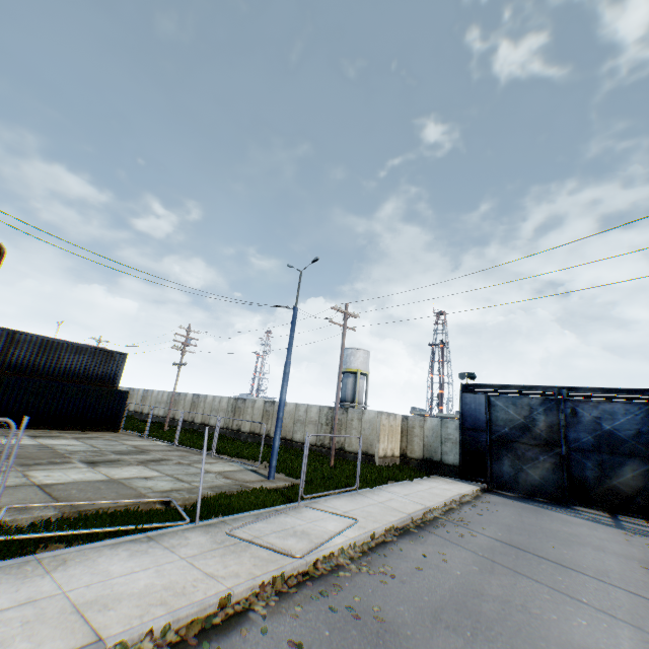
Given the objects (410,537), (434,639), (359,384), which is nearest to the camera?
(434,639)

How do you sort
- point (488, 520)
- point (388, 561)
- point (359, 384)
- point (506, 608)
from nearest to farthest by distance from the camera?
1. point (506, 608)
2. point (388, 561)
3. point (488, 520)
4. point (359, 384)

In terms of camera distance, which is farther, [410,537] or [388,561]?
[410,537]

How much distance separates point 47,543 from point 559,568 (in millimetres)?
11556

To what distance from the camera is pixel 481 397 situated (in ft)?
70.1

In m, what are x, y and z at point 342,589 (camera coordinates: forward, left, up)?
(5.95, -0.33, -4.86)

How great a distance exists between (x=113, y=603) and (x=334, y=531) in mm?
5208

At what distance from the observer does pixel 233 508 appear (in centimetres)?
938

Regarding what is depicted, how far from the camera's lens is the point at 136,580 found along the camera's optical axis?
509cm

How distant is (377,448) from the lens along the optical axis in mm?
21031

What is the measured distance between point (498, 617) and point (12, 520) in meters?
9.70

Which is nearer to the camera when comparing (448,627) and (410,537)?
(448,627)

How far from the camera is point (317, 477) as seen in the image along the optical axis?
1426 cm

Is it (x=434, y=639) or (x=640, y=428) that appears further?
(x=640, y=428)

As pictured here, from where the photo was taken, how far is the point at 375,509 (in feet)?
36.0

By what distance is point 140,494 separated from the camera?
9.54m

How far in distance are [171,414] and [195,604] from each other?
116 ft

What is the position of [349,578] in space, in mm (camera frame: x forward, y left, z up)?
(6398, -490, -5009)

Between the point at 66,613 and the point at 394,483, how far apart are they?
14.7 metres

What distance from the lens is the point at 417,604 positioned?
18.8 ft

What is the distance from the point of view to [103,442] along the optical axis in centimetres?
1828

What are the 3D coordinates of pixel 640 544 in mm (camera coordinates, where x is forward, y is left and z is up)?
(11391, -11088, -7706)

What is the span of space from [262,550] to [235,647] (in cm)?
258
